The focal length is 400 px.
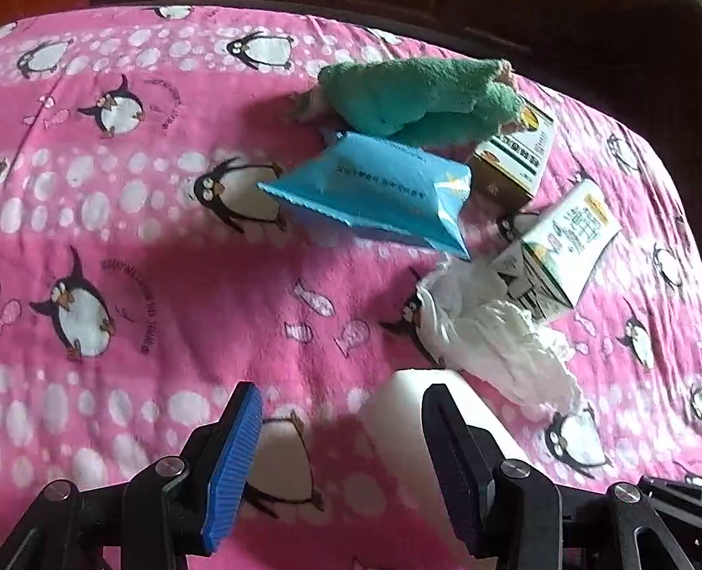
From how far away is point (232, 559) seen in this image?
13.6 cm

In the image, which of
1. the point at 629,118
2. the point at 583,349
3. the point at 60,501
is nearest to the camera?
the point at 60,501

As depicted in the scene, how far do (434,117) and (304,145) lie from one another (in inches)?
3.33

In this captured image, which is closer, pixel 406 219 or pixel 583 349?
pixel 406 219

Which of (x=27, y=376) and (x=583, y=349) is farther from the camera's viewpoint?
(x=583, y=349)

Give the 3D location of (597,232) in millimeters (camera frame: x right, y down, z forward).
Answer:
(164, -37, 225)

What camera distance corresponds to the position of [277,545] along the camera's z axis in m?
0.147

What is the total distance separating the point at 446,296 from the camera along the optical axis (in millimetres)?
202

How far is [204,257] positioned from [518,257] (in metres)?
0.168

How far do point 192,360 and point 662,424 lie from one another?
34.2cm

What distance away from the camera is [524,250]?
0.647 ft

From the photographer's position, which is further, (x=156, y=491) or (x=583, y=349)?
(x=583, y=349)

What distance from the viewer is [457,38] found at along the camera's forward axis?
1146 mm

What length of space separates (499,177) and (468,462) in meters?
0.209

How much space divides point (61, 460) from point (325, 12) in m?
1.324

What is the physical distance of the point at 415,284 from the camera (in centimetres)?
22.2

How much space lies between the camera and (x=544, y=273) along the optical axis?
194 mm

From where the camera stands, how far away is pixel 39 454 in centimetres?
13.4

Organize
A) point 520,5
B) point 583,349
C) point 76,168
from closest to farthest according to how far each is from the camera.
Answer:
point 76,168, point 583,349, point 520,5

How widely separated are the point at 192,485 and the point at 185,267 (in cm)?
14.1

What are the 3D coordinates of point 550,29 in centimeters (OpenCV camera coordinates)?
(70.8, -91.0, 105.4)

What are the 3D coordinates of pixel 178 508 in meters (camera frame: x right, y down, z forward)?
(-0.035, 0.045, 0.066)

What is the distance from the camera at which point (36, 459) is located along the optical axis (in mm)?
132
